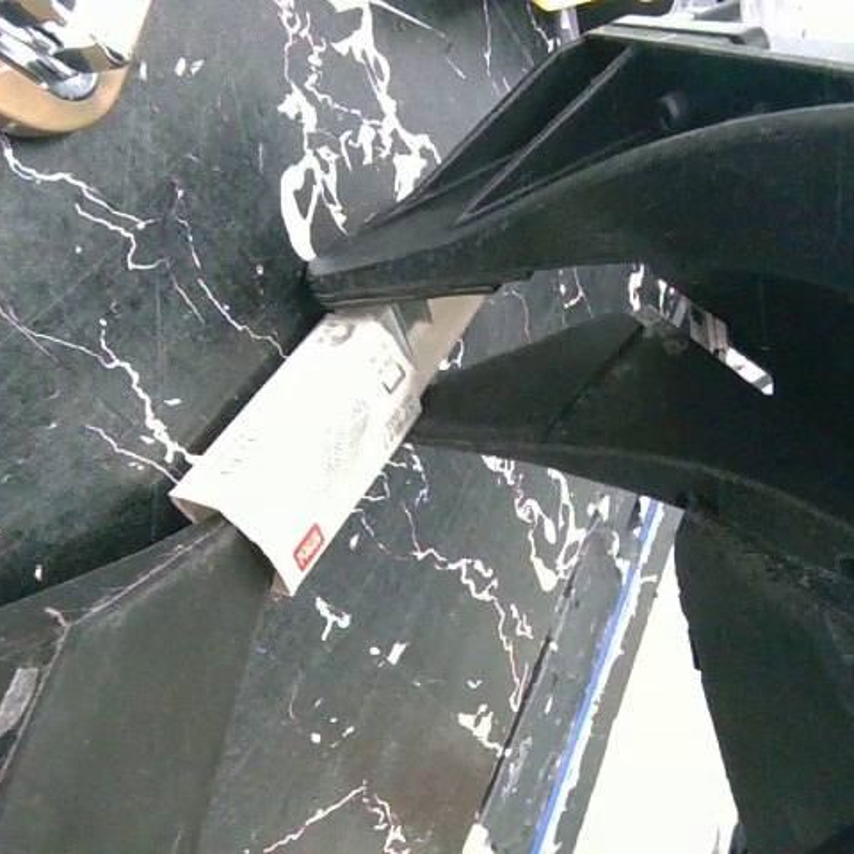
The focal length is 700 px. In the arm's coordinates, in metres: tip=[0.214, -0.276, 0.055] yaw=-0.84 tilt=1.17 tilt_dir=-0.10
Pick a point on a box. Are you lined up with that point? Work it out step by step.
Box: pixel (305, 447)
Going straight down, the gripper lands at: (469, 520)
Error right in the picture ≈ -0.024 m
Error up in the picture ≈ 0.017 m
Picture right, in the arm's axes = (cos(yaw), sin(yaw)) = (cos(-0.84), sin(-0.84)) = (0.667, -0.745)
Picture up, in the arm's axes = (-sin(yaw), cos(yaw)) = (0.745, 0.667)
Move = error right * picture right + error up * picture up = -0.024 * (0.667, -0.745) + 0.017 * (0.745, 0.667) = (-0.003, 0.029) m
New position = tip + move = (0.214, -0.276) + (-0.003, 0.029) = (0.211, -0.247) m
Distance to move = sqrt((-0.003)^2 + 0.029^2) = 0.029 m
Lined up (within 0.02 m)? 0.029 >= 0.02, so no
